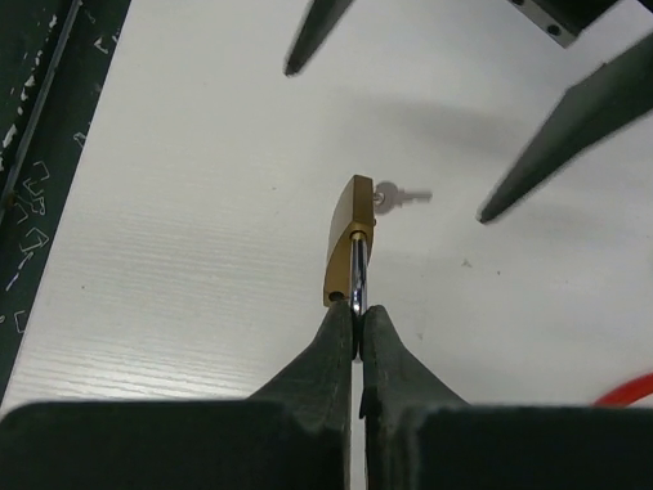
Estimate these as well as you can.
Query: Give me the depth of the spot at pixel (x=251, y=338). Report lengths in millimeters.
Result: Approximately 316 millimeters
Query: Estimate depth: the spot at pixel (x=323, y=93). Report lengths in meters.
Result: Approximately 0.374 meters
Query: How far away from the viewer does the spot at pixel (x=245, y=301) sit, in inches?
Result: Approximately 12.7 inches
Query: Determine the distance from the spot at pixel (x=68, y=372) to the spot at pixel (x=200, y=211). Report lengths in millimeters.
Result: Approximately 123 millimeters
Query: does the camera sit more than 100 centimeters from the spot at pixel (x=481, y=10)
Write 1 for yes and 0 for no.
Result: 0
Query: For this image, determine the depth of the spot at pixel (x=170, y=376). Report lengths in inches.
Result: Approximately 12.0 inches
